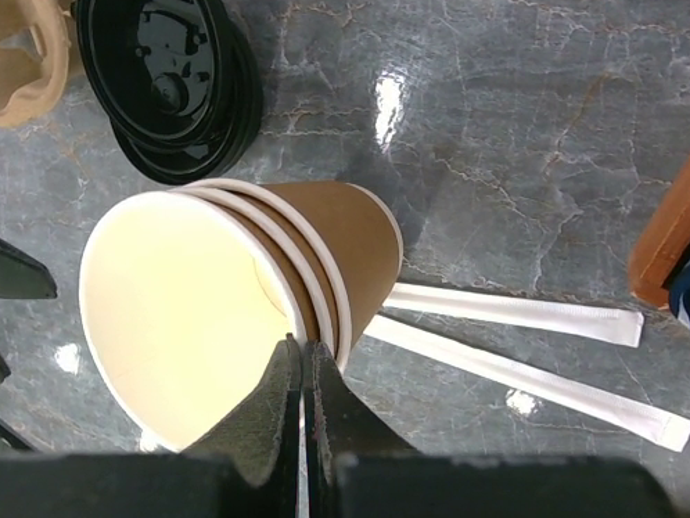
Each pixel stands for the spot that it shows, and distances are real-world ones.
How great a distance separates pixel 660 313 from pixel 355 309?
0.446ft

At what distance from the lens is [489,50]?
0.743 feet

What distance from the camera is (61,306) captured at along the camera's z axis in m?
0.402

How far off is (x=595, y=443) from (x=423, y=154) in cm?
15.3

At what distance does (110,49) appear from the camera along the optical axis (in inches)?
10.29

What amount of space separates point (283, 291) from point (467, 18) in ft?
0.501

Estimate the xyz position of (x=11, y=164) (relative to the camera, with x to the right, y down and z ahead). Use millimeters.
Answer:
(-245, -70, 383)

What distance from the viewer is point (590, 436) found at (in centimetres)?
24.9

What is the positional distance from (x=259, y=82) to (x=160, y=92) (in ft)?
0.165

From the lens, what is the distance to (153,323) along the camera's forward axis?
19.1 cm

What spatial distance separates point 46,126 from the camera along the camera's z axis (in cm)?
35.6

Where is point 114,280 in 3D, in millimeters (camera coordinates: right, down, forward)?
(-77, 7, 177)

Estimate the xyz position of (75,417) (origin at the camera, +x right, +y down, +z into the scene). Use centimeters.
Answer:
(-22.6, 13.3, 43.4)

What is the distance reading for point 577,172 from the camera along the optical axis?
0.224 m

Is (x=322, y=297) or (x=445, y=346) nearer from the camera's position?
(x=322, y=297)

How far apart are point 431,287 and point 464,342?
0.031m

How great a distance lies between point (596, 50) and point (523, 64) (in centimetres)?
2.6

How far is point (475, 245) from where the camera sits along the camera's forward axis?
0.250 meters

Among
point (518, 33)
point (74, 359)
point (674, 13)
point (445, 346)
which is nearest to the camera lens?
point (674, 13)

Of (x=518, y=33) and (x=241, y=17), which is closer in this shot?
(x=518, y=33)

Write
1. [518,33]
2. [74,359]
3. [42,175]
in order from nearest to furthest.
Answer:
1. [518,33]
2. [42,175]
3. [74,359]

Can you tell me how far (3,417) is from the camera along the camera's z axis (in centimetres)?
49.1
